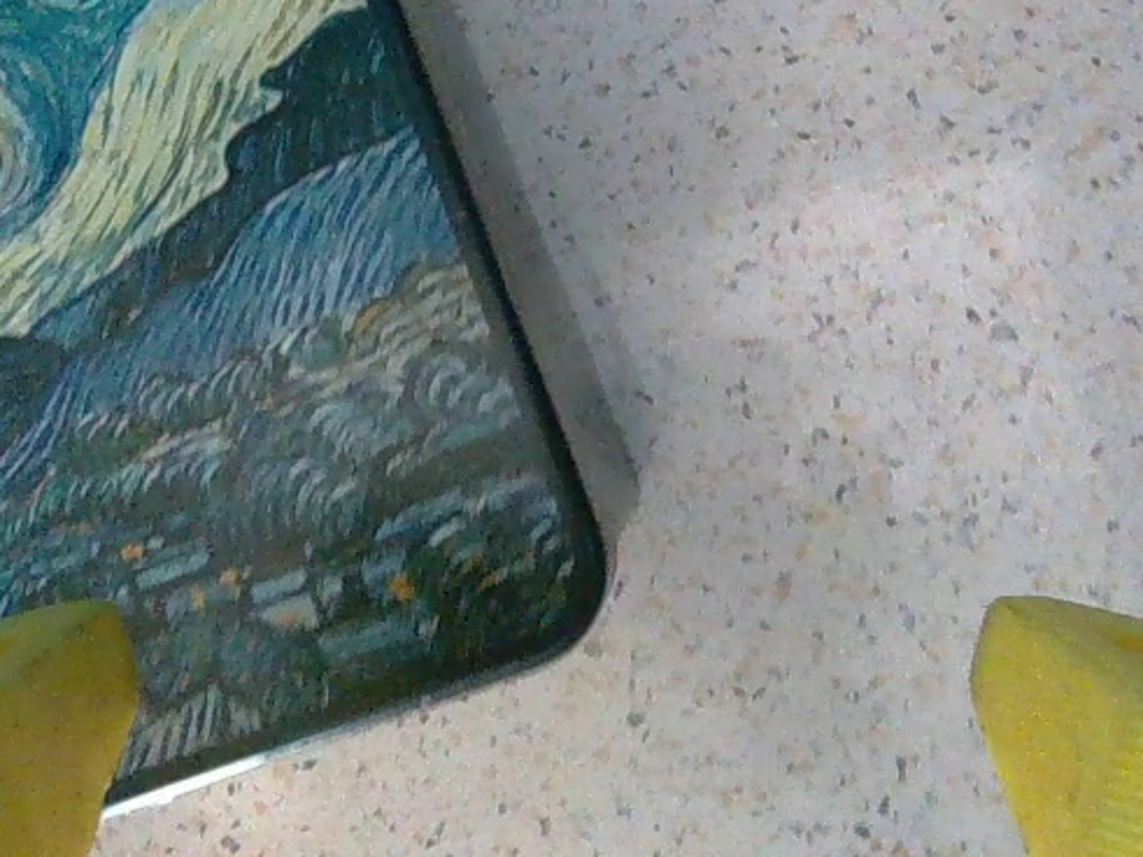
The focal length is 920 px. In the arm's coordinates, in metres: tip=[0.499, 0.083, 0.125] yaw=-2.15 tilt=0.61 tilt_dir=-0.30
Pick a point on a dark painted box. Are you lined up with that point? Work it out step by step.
Dark painted box: pixel (178, 315)
Spot straight below the gripper: (587, 595)
Gap right in the picture ~ -0.058 m
Gap up in the picture ~ 0.038 m
Picture right, in the arm's axes = (cos(yaw), sin(yaw)) = (cos(-2.15), sin(-2.15)) = (-0.547, -0.837)
Picture up, in the arm's axes = (-sin(yaw), cos(yaw)) = (0.837, -0.547)
Move = gap right * picture right + gap up * picture up = -0.058 * (-0.547, -0.837) + 0.038 * (0.837, -0.547) = (0.064, 0.028) m
New position = tip + move = (0.499, 0.083) + (0.064, 0.028) = (0.563, 0.111) m
Distance to move = sqrt(0.064**2 + 0.028**2) = 0.070 m
Lined up (within 0.02 m)? 0.070 >= 0.02, so no
